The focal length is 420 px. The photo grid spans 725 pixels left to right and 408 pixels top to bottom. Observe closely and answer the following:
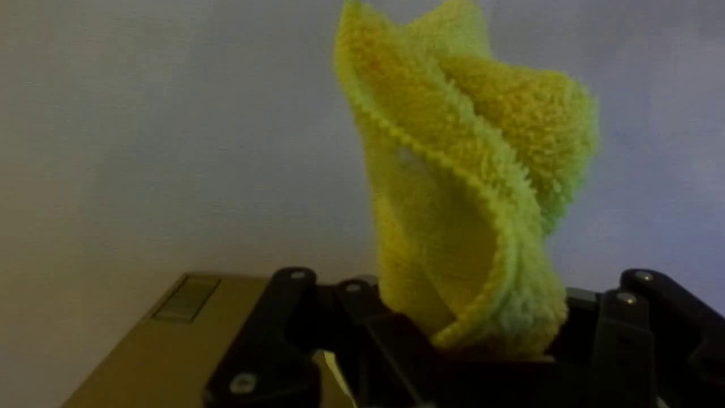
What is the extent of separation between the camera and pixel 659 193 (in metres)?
0.401

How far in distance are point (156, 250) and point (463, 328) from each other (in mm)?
429

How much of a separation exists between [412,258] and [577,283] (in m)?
0.409

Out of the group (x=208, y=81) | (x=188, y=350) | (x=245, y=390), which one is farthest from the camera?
(x=208, y=81)

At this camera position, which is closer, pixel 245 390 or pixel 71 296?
pixel 245 390

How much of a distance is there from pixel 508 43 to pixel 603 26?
0.077 meters

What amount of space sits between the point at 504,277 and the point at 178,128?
0.386m

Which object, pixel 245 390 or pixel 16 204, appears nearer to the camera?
pixel 245 390

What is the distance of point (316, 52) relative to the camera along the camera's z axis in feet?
1.209

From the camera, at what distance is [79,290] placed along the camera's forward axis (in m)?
0.469

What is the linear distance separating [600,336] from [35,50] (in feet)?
1.590

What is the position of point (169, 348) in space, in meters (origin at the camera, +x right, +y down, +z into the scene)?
(-0.158, 0.116, 0.339)

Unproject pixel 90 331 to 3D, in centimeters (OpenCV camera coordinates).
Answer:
(-32.1, 14.7, 49.0)

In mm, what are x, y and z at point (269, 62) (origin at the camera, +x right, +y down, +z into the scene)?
(-84, -130, 373)

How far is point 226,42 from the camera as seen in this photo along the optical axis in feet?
1.211

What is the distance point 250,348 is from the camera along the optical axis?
95 millimetres

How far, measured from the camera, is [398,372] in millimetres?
86

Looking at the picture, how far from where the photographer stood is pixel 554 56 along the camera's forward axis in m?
0.359

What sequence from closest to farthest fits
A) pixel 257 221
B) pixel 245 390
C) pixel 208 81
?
1. pixel 245 390
2. pixel 208 81
3. pixel 257 221

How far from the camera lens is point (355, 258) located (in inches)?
17.36

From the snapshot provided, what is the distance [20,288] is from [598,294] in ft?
1.903

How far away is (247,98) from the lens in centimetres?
38.6

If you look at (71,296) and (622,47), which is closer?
(622,47)
